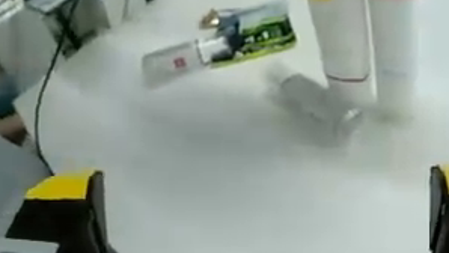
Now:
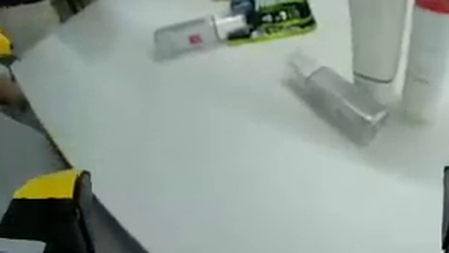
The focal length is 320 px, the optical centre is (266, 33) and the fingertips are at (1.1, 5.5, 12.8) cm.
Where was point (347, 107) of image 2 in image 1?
[318, 109]
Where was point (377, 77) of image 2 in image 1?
[349, 77]
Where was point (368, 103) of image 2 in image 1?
[338, 101]
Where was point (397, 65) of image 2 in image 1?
[367, 62]
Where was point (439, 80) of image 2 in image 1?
[409, 70]
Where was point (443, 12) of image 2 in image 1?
out of view
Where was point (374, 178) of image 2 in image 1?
[357, 181]
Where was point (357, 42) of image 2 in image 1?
[324, 44]
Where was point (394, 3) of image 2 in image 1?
out of view
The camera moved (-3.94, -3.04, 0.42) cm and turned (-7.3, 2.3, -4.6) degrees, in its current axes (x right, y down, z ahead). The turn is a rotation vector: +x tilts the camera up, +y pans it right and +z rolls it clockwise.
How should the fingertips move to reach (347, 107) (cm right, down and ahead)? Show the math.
Match in image 1: (318, 109)
Lens distortion: small
With the camera's turn undone = (318, 109) rotated by (7.3, -2.3, 4.6) degrees = (299, 70)
Parallax in x = 299 - 347 = -48 px
Pixels from centre = 299 - 266 = 33 px
Depth = (focal length × move right - pixels from centre × move ahead) / parallax = (320 × (-3.94) - 33 × 0.42) / (-48) = (-1260.8 - 13.86) / (-48) = -1274.66 / (-48) = 26.6 cm
Right of the camera ≈ 7.0 cm
Down from the camera ≈ 6.5 cm
From the fingertips = (right, down, depth) - fingertips = (7.0, 6.5, 26.6) - (1.1, 5.5, 12.8) = (5.9, 1.0, 13.8) cm
Between the fingers? no
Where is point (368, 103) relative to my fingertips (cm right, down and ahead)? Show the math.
Match in image 1: (338, 101)
Lens distortion: small
With the camera's turn undone = (338, 101) rotated by (7.3, -2.3, 4.6) degrees = (319, 64)
Parallax in x = 319 - 368 = -49 px
Pixels from centre = 319 - 266 = 53 px
Depth = (focal length × move right - pixels from centre × move ahead) / parallax = (320 × (-3.94) - 53 × 0.42) / (-49) = (-1260.8 - 22.26) / (-49) = -1283.06 / (-49) = 26.2 cm
Right of the camera ≈ 8.8 cm
Down from the camera ≈ 6.0 cm
From the fingertips = (right, down, depth) - fingertips = (8.8, 6.0, 26.2) - (1.1, 5.5, 12.8) = (7.7, 0.5, 13.4) cm
Between the fingers? no
